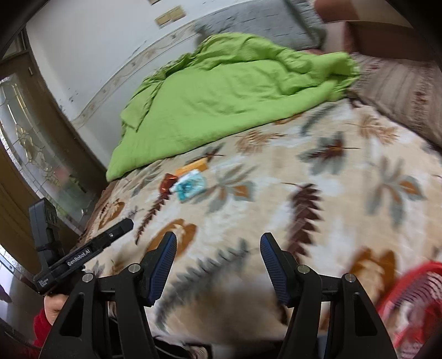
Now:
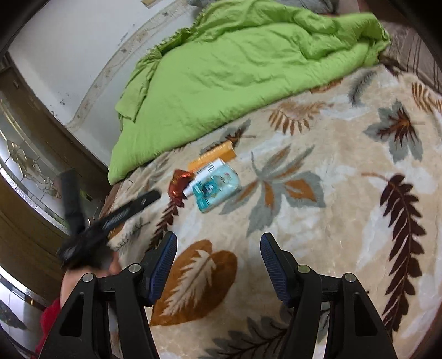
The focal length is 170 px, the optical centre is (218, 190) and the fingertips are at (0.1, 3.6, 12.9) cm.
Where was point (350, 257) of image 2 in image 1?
[260, 228]
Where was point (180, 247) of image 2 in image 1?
[163, 223]
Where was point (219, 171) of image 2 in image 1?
[195, 177]
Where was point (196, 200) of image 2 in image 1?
[178, 194]
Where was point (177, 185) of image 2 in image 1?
[166, 184]
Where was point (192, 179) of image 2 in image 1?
[177, 181]
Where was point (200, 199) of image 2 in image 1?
[181, 193]
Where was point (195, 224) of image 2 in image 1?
[175, 210]
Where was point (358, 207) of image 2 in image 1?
[273, 201]
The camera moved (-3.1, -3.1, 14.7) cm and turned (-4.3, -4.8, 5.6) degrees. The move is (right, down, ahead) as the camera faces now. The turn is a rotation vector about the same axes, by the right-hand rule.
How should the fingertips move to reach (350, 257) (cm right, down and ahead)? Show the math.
In image 1: (260, 228)
Lens distortion: too large to triangulate
Estimated depth ≈ 11.5 cm
Right of the camera ≈ 12.6 cm
Down from the camera ≈ 6.4 cm
Offset = (right, down, depth) - fingertips = (12.6, 6.4, 11.5) - (0.1, 3.6, 12.9) = (12.5, 2.8, -1.4) cm
Is that point where the fingertips would close? no
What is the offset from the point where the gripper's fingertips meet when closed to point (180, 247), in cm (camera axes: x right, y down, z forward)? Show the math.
In image 1: (163, 223)
Lens distortion: small
With the camera's turn undone = (163, 223) rotated by (4.3, 4.8, -5.6) degrees = (182, 214)
Parallax in y = 214 - 247 = -33 px
Pixels from centre = 214 - 190 = 24 px
Depth = (focal length · move down - pixels from centre · move ahead) / parallax = (170 · (-3.1) - 24 · 14.7) / (-33) = (-527 - 352.8) / (-33) = -879.8 / (-33) = 26.7 cm
Right of the camera ≈ -6.3 cm
Down from the camera ≈ 9.5 cm
Offset = (right, down, depth) - fingertips = (-6.3, 9.5, 26.7) - (0.1, 3.6, 12.9) = (-6.4, 5.9, 13.8) cm
Is that point where the fingertips would close? no
